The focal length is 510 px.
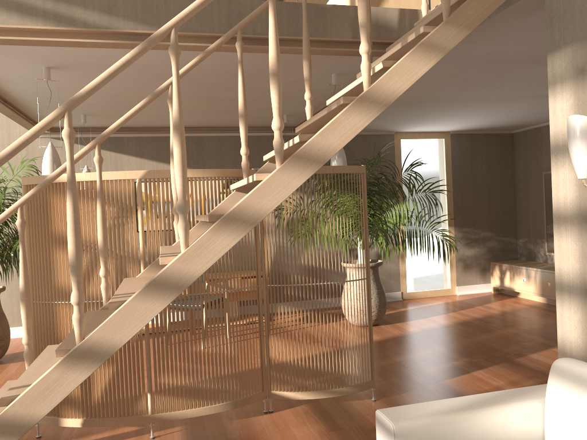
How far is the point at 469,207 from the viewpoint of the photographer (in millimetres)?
7541

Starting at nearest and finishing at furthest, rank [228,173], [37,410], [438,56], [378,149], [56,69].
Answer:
1. [37,410]
2. [438,56]
3. [228,173]
4. [56,69]
5. [378,149]

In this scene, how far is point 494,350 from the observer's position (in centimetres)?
462

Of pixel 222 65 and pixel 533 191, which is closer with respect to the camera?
pixel 222 65

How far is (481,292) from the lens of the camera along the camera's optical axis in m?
7.55

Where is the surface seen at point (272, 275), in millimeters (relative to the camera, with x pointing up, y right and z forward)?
(-749, -288, 6812)

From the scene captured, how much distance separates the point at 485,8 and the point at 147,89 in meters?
3.02

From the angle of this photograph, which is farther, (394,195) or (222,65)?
(394,195)

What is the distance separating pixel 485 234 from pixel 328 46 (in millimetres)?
5165

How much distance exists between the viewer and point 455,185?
7480 millimetres

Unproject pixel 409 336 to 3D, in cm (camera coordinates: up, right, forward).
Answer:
(-120, 120, 524)

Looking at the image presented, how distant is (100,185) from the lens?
9.47 feet

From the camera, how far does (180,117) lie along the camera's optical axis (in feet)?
6.83

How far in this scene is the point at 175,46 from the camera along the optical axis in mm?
2072

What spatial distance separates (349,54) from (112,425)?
282cm

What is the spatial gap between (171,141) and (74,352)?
1405 millimetres

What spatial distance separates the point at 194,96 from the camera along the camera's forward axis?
15.8 ft

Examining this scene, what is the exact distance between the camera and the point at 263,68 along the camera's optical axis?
3.98m

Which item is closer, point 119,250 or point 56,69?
point 119,250

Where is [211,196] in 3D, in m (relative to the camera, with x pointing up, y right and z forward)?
(0.15, -0.52, 3.21)

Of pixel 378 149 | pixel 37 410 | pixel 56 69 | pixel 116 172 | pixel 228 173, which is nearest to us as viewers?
pixel 37 410

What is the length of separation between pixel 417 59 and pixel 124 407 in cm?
258

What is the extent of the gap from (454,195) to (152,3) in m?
5.55
